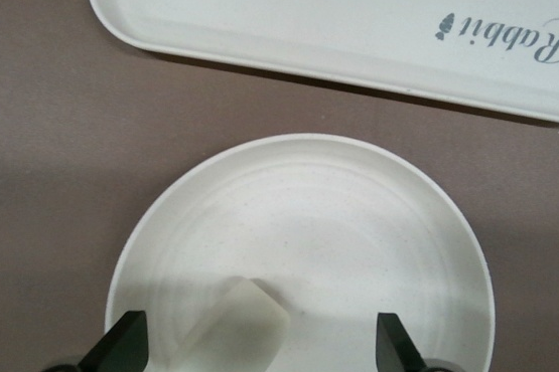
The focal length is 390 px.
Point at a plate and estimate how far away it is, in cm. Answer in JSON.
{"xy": [341, 229], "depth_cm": 21.5}
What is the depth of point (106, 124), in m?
0.21
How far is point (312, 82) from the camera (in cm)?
21.4
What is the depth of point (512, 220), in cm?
22.4
